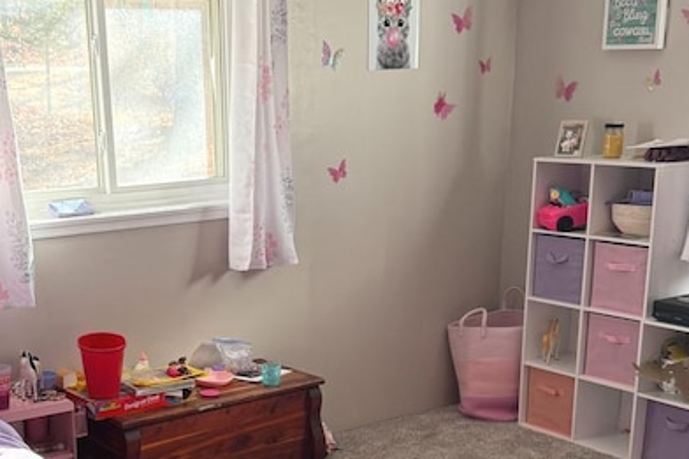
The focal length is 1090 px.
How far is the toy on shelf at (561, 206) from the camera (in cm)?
497.7
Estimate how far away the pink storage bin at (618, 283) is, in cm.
473.4
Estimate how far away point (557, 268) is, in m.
5.01
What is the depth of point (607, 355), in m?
4.84
